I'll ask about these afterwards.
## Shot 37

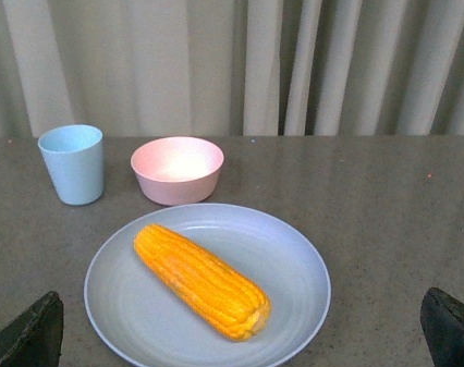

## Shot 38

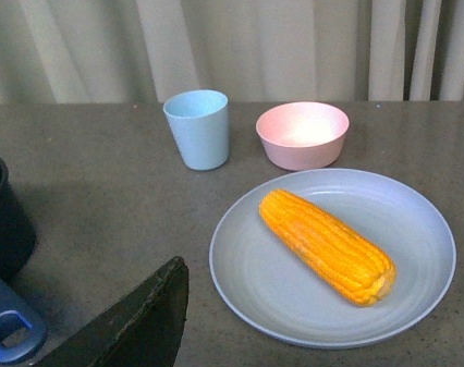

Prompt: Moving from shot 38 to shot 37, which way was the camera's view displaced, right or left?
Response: Right.

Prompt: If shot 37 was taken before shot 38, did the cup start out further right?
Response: No.

